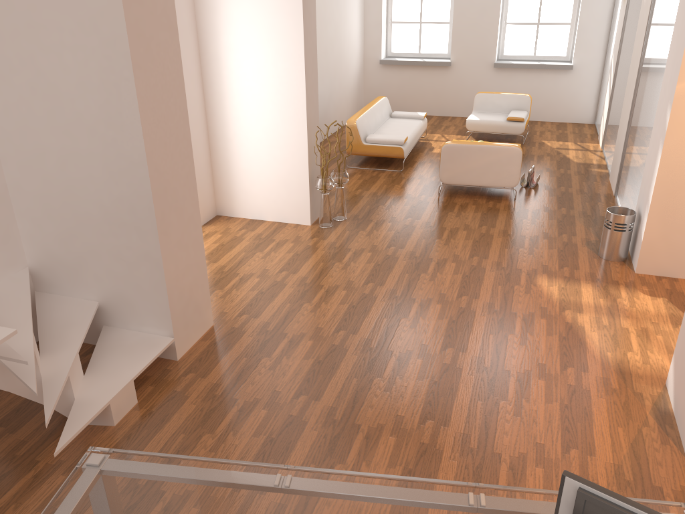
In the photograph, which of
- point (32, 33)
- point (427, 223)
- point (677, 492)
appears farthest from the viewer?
point (427, 223)

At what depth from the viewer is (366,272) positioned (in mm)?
5299

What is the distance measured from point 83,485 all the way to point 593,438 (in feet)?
8.74

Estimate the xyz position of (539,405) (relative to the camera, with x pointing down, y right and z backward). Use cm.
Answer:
(91, 120, -363)

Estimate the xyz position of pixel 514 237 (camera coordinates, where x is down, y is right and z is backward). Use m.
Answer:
(-0.20, 1.73, -5.99)

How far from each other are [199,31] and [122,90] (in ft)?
9.16

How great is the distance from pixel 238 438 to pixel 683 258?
158 inches

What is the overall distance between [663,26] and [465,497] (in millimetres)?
5152

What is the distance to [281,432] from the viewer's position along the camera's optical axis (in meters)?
3.44

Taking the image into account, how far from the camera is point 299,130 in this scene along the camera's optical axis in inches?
234

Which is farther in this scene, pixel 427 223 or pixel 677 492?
pixel 427 223

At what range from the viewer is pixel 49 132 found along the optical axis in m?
3.64

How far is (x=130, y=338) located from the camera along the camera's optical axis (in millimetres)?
4023

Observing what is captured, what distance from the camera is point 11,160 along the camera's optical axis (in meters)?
3.82

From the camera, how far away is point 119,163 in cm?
357

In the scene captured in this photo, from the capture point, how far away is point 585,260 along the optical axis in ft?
18.0

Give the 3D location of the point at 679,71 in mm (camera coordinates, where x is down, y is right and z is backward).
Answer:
(-1408, 2563, -4515)

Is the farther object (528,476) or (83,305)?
(83,305)

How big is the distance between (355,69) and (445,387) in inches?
328

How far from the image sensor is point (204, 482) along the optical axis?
2119 mm

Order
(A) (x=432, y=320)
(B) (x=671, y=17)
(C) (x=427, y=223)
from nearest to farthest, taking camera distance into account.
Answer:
(A) (x=432, y=320)
(B) (x=671, y=17)
(C) (x=427, y=223)

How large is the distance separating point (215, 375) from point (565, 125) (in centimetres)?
868

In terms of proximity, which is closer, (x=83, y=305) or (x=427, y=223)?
(x=83, y=305)
